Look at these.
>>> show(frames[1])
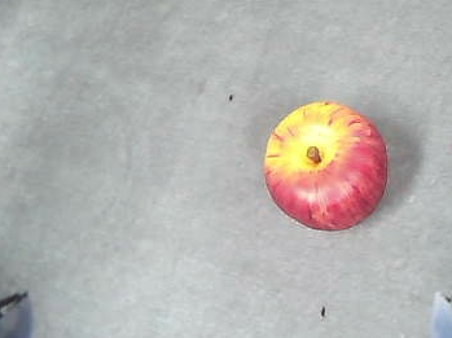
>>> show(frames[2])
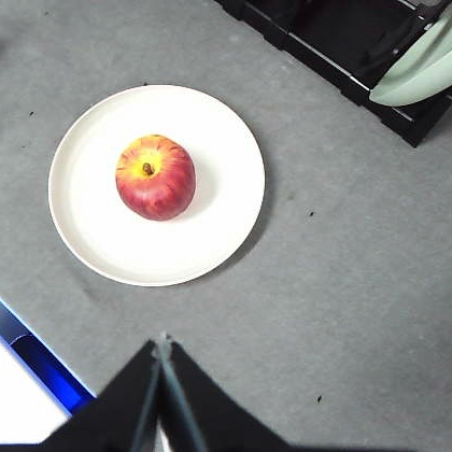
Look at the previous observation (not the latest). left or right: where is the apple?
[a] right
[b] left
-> [a]
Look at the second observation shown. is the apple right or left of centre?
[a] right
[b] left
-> [b]
